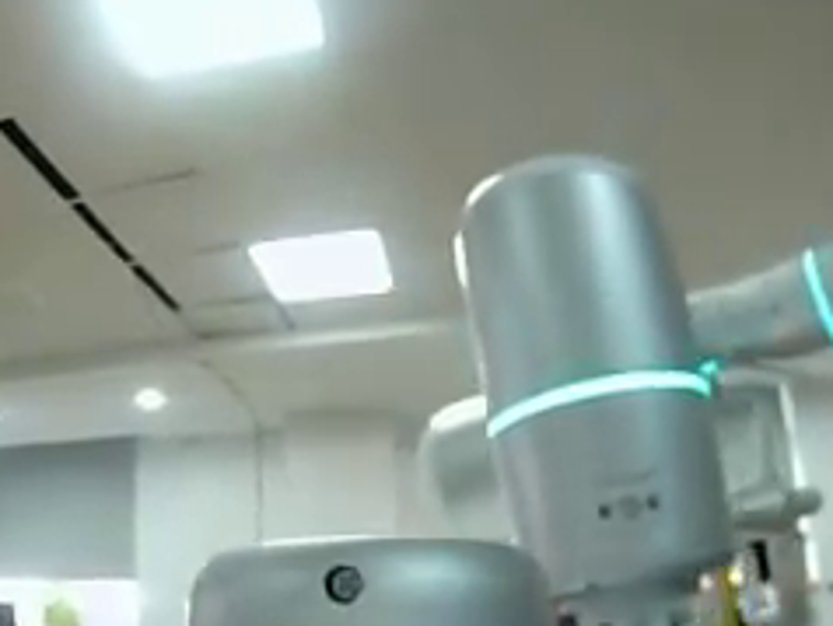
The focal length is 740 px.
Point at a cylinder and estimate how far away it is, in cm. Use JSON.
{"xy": [596, 382], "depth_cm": 27.7}
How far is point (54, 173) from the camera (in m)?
2.551
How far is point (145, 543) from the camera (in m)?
5.125
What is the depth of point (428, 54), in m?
2.195
